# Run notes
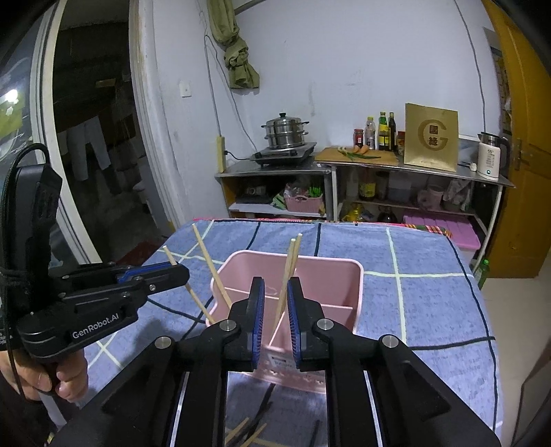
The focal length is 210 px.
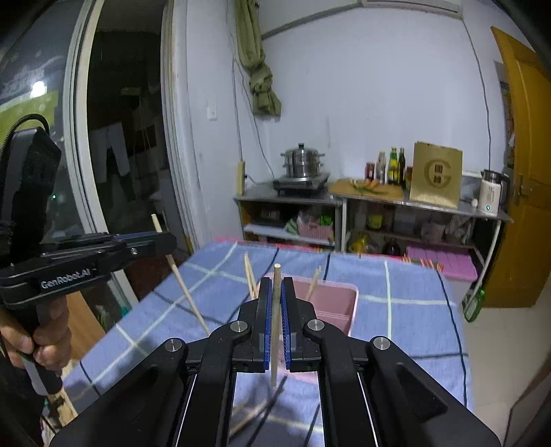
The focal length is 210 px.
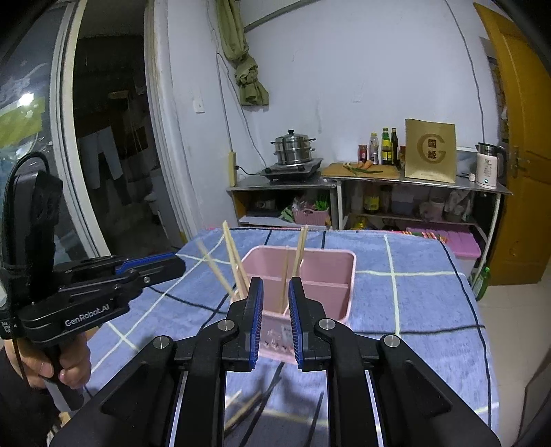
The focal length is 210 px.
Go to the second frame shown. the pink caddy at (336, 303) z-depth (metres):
0.31
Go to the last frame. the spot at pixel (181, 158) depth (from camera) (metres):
1.12
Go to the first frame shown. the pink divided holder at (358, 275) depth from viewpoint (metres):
0.19
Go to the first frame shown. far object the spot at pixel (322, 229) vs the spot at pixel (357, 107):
spot at pixel (357, 107)
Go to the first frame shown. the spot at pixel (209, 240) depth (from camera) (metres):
0.55
